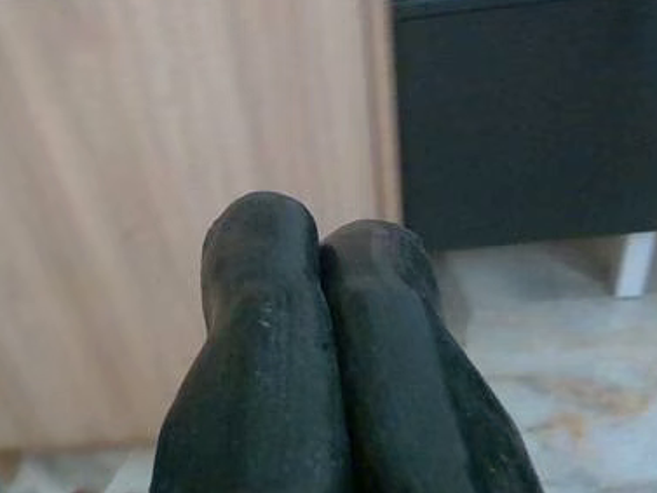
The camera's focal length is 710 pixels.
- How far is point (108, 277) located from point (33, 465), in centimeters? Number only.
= 43.4
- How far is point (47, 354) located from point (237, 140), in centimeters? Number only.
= 37.5
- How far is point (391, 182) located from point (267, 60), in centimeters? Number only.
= 16.6
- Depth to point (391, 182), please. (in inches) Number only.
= 25.4
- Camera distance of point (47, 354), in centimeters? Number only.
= 78.6
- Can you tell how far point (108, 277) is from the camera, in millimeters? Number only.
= 711
